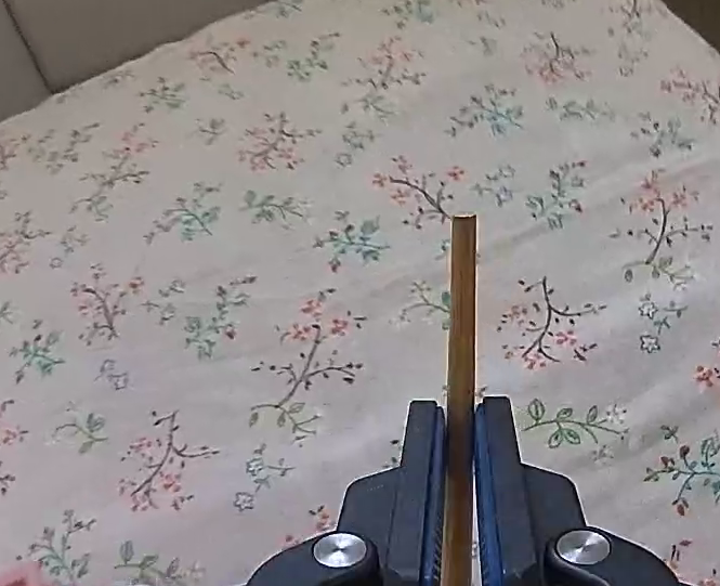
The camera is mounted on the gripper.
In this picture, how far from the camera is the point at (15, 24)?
897 millimetres.
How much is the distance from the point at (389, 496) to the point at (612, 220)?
289 millimetres.
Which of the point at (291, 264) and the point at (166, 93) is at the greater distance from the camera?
The point at (166, 93).
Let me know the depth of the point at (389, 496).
100 millimetres.
